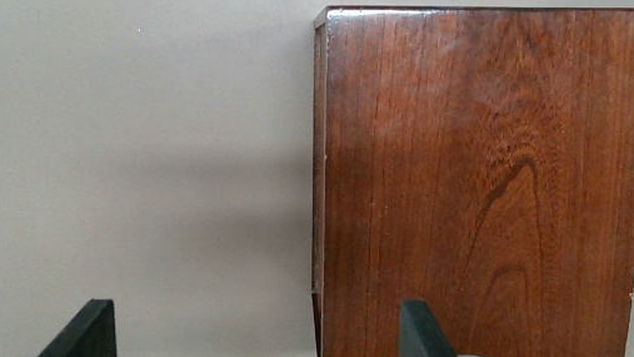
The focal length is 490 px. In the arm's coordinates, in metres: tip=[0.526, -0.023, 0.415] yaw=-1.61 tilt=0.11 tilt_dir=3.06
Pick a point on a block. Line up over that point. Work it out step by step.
Block: pixel (483, 134)
Spot straight below the gripper: (282, 115)
Error right in the image ≈ 0.158 m
Error up in the image ≈ 0.016 m (measured in the arm's xy plane; from this camera angle, the point appears below the landing spot)
Image right, in the arm's axes = (cos(yaw), sin(yaw)) = (cos(-1.61), sin(-1.61)) = (-0.039, -0.999)
Image up, in the arm's axes = (-sin(yaw), cos(yaw)) = (0.999, -0.039)
Move = error right × image right + error up × image up = 0.158 × (-0.039, -0.999) + 0.016 × (0.999, -0.039) = (0.010, -0.158) m
Target = tip + move = (0.526, -0.023) + (0.010, -0.158) = (0.536, -0.181) m
Distance to move = √(0.010² + (-0.158)²) = 0.158 m
Lined up to begin with (within 0.02 m)? 0.158 ≥ 0.02, so no
